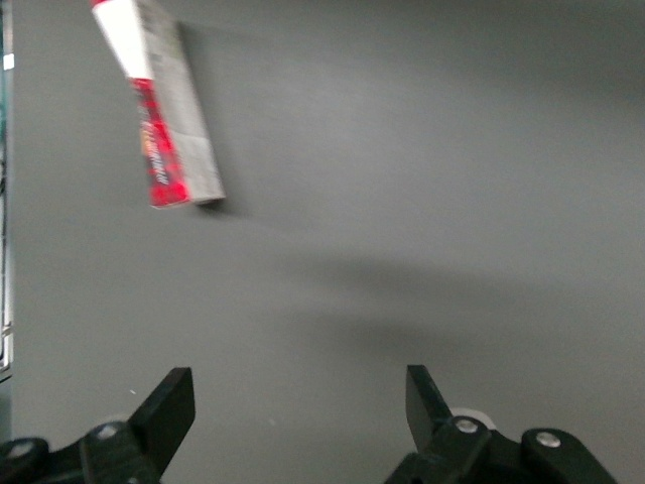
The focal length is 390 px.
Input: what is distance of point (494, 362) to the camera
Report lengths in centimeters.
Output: 48.4
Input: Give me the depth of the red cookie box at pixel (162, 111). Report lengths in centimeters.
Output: 38.4
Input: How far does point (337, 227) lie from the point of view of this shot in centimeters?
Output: 47.8
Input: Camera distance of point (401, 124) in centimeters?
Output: 44.9
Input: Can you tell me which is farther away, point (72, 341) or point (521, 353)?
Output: point (72, 341)
